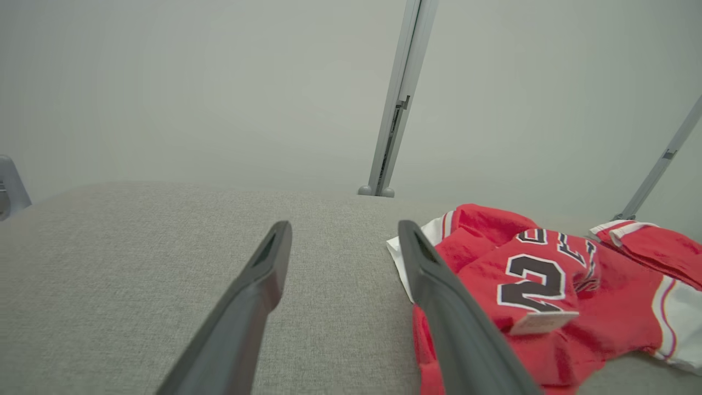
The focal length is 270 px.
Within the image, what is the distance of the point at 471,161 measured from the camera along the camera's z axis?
2.673 feet

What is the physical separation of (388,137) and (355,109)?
12.2 cm

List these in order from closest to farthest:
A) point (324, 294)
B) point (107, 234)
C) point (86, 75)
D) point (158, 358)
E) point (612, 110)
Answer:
point (158, 358) → point (324, 294) → point (107, 234) → point (86, 75) → point (612, 110)

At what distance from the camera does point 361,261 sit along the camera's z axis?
28.8cm

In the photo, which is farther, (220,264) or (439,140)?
(439,140)

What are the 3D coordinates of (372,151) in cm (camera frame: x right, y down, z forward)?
(5.8, -16.6, 76.1)

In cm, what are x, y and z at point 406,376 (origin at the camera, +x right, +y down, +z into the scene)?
(3.9, 12.0, 19.1)

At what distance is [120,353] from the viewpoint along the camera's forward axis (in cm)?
17.3

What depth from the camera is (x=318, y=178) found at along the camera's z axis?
0.780 meters

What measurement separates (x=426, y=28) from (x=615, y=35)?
1.765 ft

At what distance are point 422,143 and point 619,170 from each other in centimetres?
74.1

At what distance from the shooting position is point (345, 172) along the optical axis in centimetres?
78.2

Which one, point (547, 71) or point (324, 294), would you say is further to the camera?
point (547, 71)

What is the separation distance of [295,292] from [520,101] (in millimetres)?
818

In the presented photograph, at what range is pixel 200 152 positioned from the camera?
2.301ft

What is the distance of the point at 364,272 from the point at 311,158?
53.3 cm

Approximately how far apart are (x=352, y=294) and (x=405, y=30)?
2.108 feet

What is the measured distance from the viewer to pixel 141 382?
0.160 m

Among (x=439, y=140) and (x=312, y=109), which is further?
(x=439, y=140)

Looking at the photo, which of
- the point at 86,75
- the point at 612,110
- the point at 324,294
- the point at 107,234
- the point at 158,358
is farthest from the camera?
the point at 612,110

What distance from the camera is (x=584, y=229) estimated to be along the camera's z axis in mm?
476

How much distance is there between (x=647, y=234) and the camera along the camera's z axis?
1.282 feet

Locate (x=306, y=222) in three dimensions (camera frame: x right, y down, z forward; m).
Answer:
(-0.058, 0.016, 0.343)
